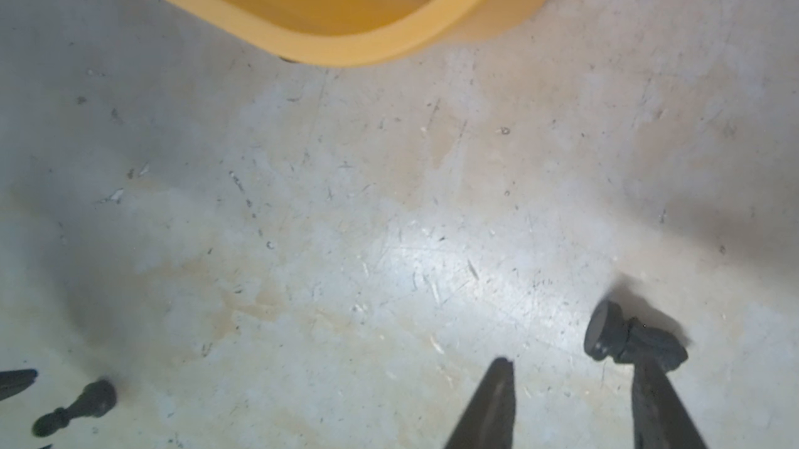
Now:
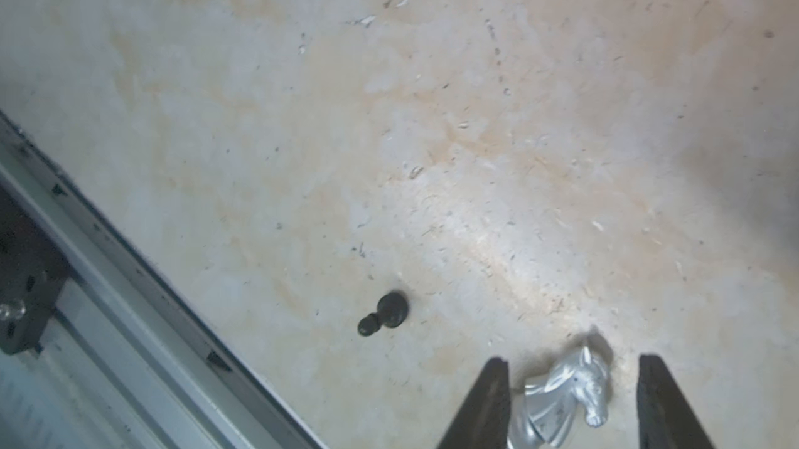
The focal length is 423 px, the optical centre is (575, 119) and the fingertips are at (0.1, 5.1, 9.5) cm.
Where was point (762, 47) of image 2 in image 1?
[502, 146]
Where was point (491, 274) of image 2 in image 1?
[305, 442]
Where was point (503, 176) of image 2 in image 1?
[290, 336]
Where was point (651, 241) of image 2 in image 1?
[446, 379]
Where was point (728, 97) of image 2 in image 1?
[483, 207]
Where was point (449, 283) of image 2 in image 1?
out of view
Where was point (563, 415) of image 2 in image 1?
out of view
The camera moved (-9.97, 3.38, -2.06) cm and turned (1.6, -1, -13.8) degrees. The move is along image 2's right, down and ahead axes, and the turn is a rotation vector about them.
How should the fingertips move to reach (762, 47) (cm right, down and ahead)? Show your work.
In image 1: (502, 146)
Lens distortion: small
Corrected for the turn = (502, 146) rotated by (-1.6, 1, 13.8) degrees = (504, 140)
Shift in x = 504 - 762 = -258 px
Pixels from centre = 504 - 575 = -71 px
Depth = (focal length * move right - pixels from centre * move ahead) / shift = (423 * (-9.97) - (-71) * (-2.06)) / (-258) = (-4217.31 - 146.26) / (-258) = -4363.57 / (-258) = 16.9 cm
Right of the camera ≈ 7.5 cm
Down from the camera ≈ -2.7 cm
From the fingertips = (right, down, depth) - fingertips = (7.5, -2.7, 16.9) - (0.1, 5.1, 9.5) = (7.4, -7.8, 7.4) cm
Between the fingers? no
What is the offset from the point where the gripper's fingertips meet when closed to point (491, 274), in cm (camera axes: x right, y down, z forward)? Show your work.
In image 1: (305, 442)
Lens distortion: small
Corrected for the turn = (305, 442) rotated by (-1.6, 1, 13.8) degrees = (239, 383)
Shift in x = 239 - 491 = -252 px
Pixels from centre = 239 - 575 = -336 px
Depth = (focal length * move right - pixels from centre * move ahead) / shift = (423 * (-9.97) - (-336) * (-2.06)) / (-252) = (-4217.31 - 692.16) / (-252) = -4909.47 / (-252) = 19.5 cm
Right of the camera ≈ -3.9 cm
Down from the camera ≈ 6.7 cm
From the fingertips = (right, down, depth) - fingertips = (-3.9, 6.7, 19.5) - (0.1, 5.1, 9.5) = (-4.0, 1.6, 10.0) cm
Between the fingers? no
